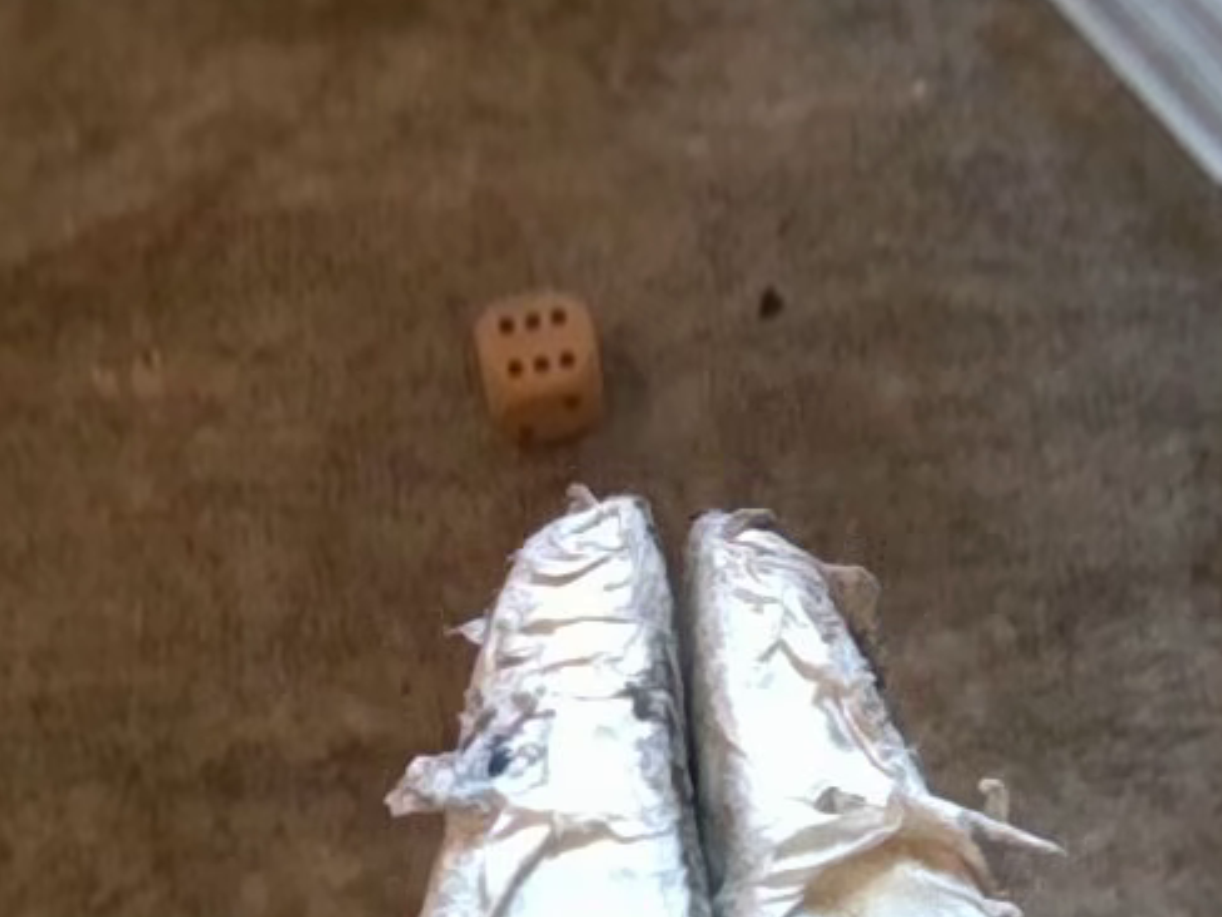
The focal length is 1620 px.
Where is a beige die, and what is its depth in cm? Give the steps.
Pixel: (537, 362)
Opposite edges: (528, 294), (550, 445)
Span in the image = √((550 − 528)² + (445 − 294)²) = 153 px
Physical span ≈ 6.7 cm
Distance from the camera = focal length × physical span / span in the image = 1620 × 6.7 / 153 = 70.9 cm
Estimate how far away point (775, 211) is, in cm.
77.1
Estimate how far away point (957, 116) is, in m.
0.781
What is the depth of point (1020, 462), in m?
0.733
